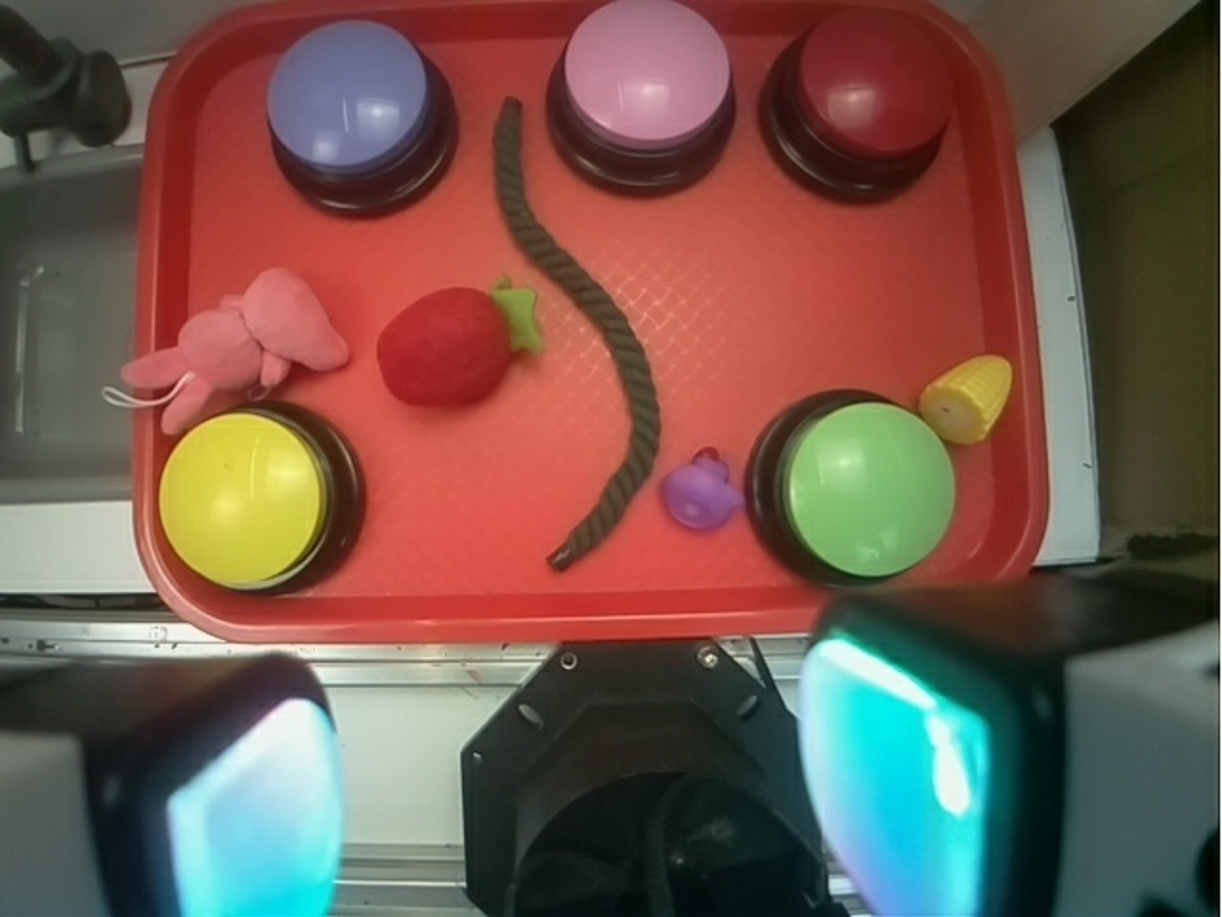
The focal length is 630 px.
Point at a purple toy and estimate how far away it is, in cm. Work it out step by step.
Location: (703, 491)
Opposite edges: (672, 516), (730, 474)
Apparent size = √((730 − 672)² + (516 − 474)²) = 72 px
Actual size ≈ 3.0 cm
Depth = focal length × actual size / apparent size = 630 × 3.0 / 72 = 26.2 cm
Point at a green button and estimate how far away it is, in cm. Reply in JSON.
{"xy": [867, 488], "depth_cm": 25.6}
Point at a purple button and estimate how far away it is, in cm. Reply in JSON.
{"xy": [350, 102], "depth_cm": 25.8}
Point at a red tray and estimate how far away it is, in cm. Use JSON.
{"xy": [820, 266], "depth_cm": 29.4}
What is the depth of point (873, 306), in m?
0.294
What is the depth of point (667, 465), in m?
0.285
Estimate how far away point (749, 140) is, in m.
0.296
